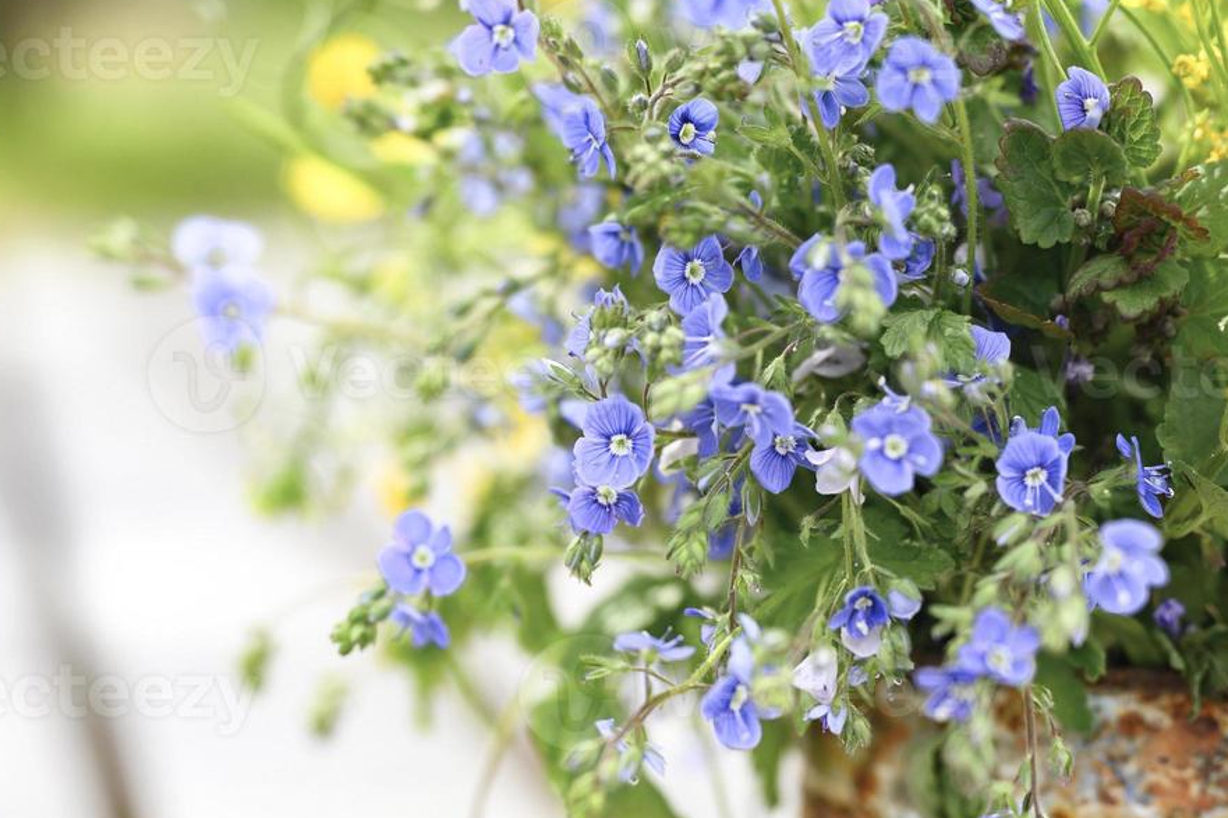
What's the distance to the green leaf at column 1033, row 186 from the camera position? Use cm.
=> 27.4
